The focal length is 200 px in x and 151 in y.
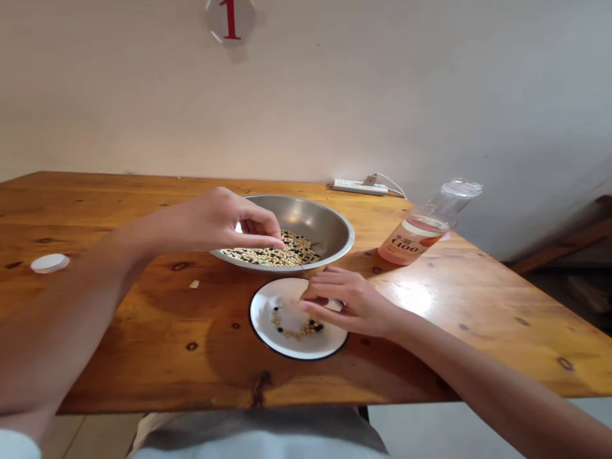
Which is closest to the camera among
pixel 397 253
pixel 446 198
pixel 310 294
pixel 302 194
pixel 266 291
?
pixel 310 294

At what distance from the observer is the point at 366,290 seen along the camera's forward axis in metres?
0.21

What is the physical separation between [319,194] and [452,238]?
0.35m

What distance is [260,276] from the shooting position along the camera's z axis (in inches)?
12.13

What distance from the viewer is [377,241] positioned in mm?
459

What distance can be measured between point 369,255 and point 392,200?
34.7 cm

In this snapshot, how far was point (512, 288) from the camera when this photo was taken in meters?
0.41

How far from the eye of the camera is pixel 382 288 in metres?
0.34

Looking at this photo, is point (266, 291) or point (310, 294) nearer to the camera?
point (310, 294)

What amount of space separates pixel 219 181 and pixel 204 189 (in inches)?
3.40

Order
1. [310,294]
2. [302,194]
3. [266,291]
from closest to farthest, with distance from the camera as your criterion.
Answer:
[310,294], [266,291], [302,194]

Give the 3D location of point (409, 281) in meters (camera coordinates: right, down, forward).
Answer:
(0.167, 0.114, 0.370)

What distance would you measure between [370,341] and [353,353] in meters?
0.03

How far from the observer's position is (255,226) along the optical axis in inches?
7.72

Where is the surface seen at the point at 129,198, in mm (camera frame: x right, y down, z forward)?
(-448, -106, 433)

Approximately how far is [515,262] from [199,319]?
68.10 inches

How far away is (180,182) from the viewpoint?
1.802 ft

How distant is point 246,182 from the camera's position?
63.9cm

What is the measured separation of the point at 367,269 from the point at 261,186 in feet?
1.51

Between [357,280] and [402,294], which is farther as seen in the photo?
[402,294]

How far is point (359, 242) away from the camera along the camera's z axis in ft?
1.46

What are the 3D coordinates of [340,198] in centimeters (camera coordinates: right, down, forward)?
(9.9, -12.3, 63.7)

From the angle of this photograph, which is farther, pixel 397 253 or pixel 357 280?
pixel 397 253
